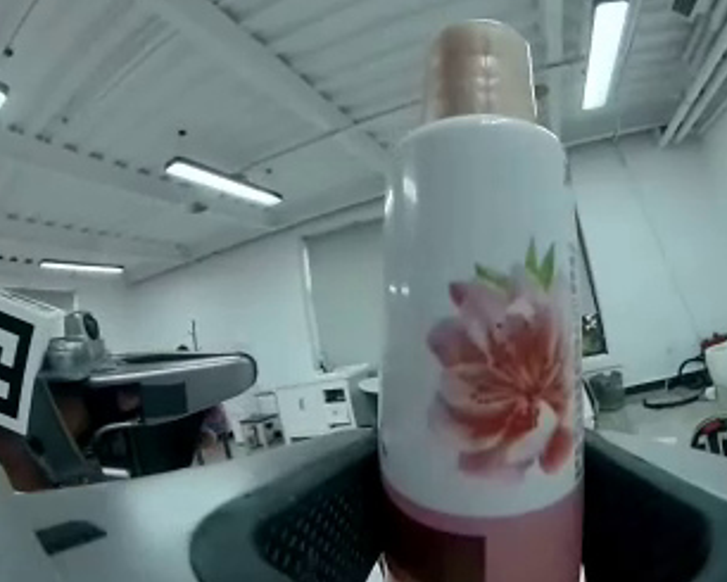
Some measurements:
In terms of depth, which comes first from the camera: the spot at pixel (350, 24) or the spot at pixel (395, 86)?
The spot at pixel (350, 24).
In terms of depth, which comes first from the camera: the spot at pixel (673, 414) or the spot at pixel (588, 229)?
The spot at pixel (673, 414).
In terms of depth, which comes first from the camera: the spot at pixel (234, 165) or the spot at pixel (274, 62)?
The spot at pixel (274, 62).
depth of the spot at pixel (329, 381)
12.7 ft.
